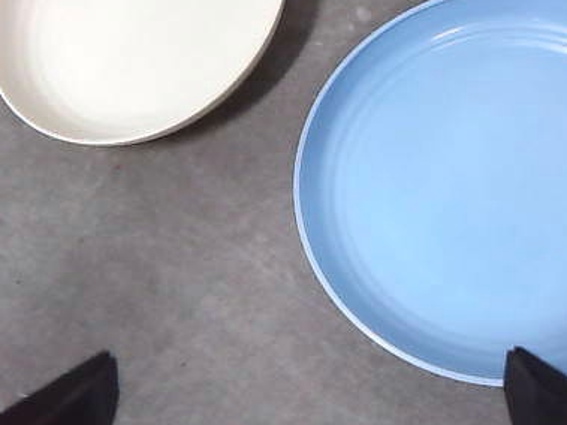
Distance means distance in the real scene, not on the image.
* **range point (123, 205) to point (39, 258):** 58 millimeters
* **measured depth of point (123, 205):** 397 millimeters
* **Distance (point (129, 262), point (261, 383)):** 105 millimeters
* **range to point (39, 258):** 402 millimeters
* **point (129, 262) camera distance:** 384 millimeters
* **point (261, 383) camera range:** 340 millimeters
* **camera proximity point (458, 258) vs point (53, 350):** point (458, 258)
